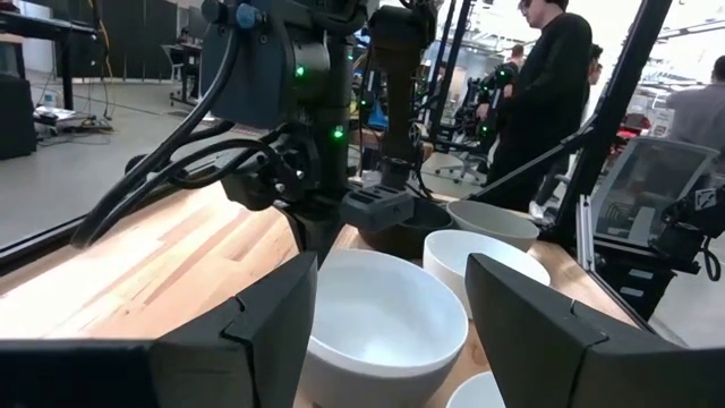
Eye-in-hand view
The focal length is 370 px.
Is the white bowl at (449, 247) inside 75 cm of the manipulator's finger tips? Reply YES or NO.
YES
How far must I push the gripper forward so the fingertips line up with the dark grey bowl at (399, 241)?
~39.7 cm
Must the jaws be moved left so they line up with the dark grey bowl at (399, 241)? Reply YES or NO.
NO
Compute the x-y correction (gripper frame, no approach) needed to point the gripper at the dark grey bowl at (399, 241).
right: 3.9 cm, down: 17.9 cm
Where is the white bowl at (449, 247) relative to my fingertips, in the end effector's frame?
right: 10.7 cm, down: 17.5 cm, forward: 37.0 cm
